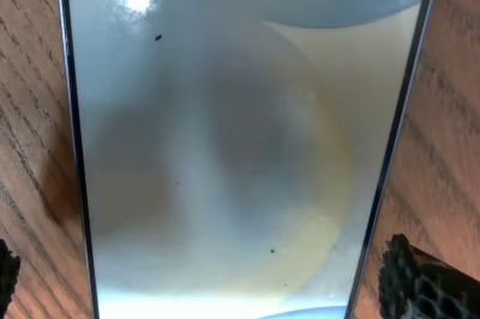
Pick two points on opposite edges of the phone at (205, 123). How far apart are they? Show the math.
Real span ≈ 7.8 cm
Edge pixels: (72, 123), (402, 123)
Span in pixels = 402 - 72 = 330 px
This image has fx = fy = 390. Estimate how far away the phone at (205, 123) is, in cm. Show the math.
Depth = focal length × real span / span in pixels = 390 × 7.8 / 330 = 9.2 cm
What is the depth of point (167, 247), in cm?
10.3
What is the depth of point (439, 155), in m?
0.10
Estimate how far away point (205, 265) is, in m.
0.10
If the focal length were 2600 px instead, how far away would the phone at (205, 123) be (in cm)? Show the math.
Depth = focal length × real span / span in pixels = 2600 × 7.8 / 330 = 61.5 cm
